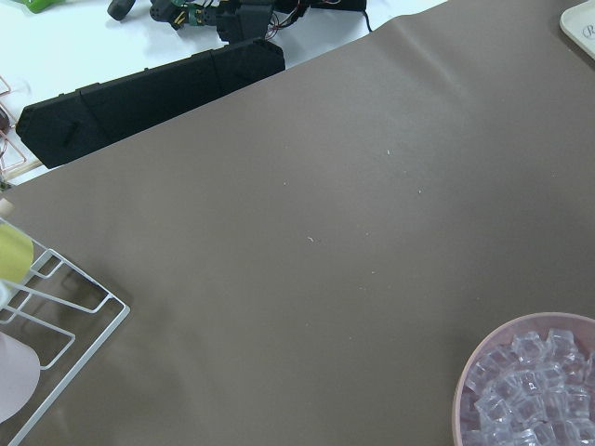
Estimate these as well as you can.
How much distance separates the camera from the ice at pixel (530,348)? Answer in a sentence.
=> The ice at pixel (530,348) sits 40.5 centimeters from the camera.
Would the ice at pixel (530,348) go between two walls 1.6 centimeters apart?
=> Nope
